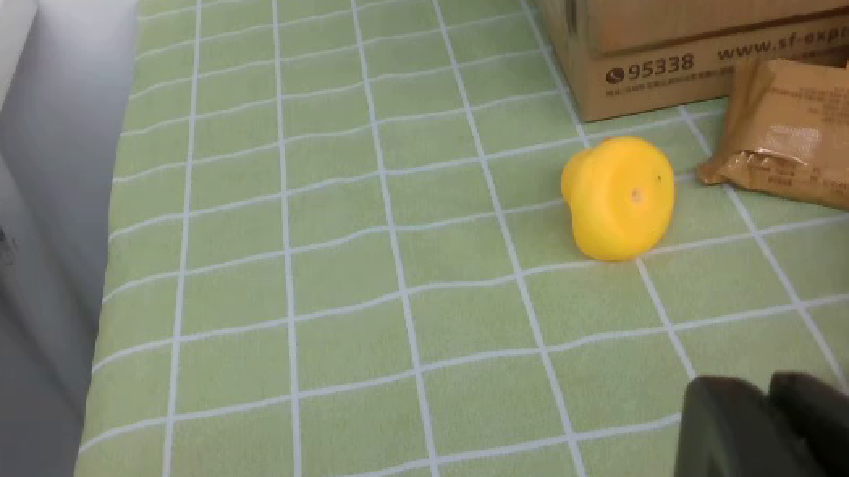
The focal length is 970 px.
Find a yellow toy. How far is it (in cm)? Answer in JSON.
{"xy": [618, 194], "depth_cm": 38.2}
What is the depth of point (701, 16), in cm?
42.6
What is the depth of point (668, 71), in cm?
44.7
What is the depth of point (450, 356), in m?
0.38
